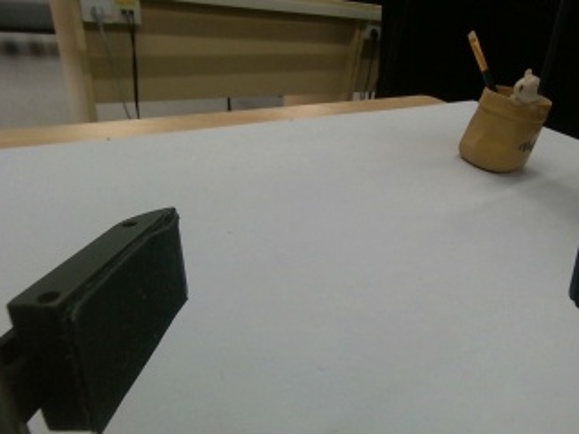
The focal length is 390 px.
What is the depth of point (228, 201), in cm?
29.7
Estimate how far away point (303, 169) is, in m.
0.364
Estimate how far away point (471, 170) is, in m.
0.423
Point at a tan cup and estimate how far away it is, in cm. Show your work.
Pixel: (503, 131)
Edges: (486, 168), (515, 102)
Size in the image = √((515 − 486)² + (168 − 102)²) = 72 px
True size ≈ 7.2 cm
Depth = focal length × true size ÷ size in the image = 390 × 7.2 ÷ 72 = 39.0 cm
